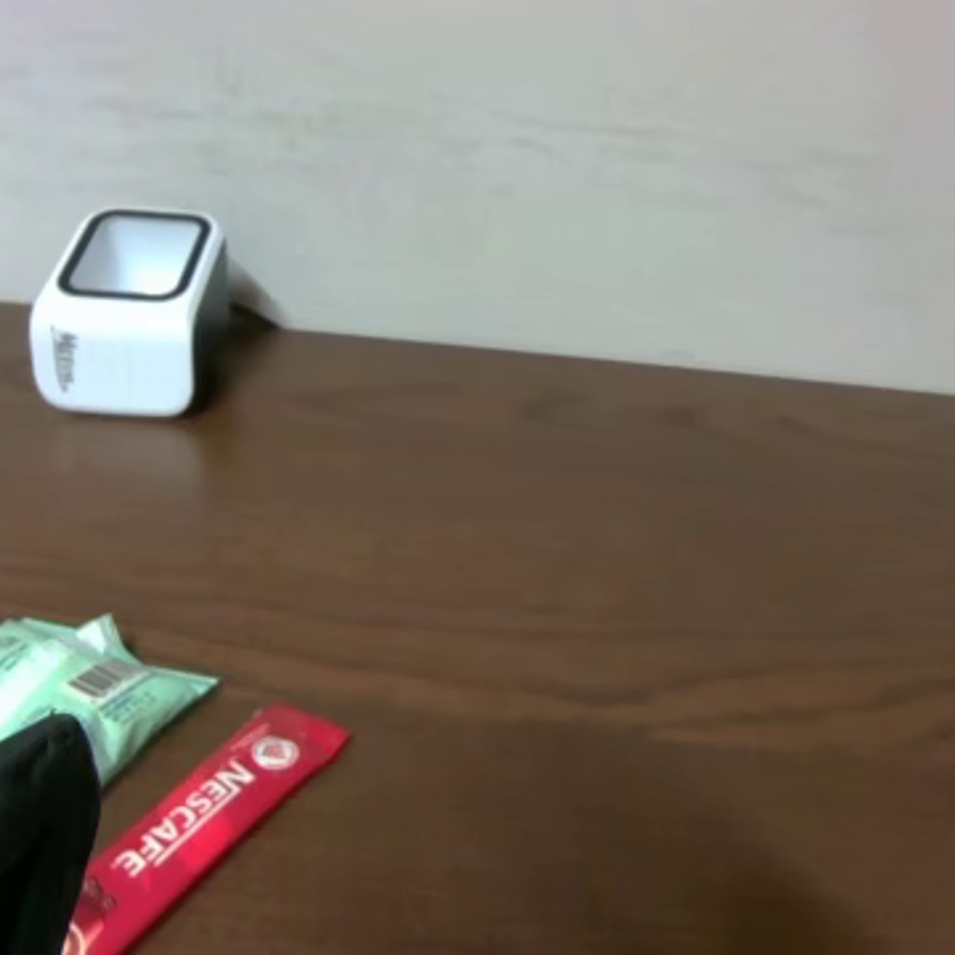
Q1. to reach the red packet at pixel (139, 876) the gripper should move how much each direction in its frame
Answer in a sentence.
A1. It needs 109 mm left, 136 mm down and 102 mm forward.

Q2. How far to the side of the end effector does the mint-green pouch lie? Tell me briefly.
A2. Close to 162 mm left.

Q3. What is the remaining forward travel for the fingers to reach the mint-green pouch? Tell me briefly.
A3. About 165 mm, forward only.

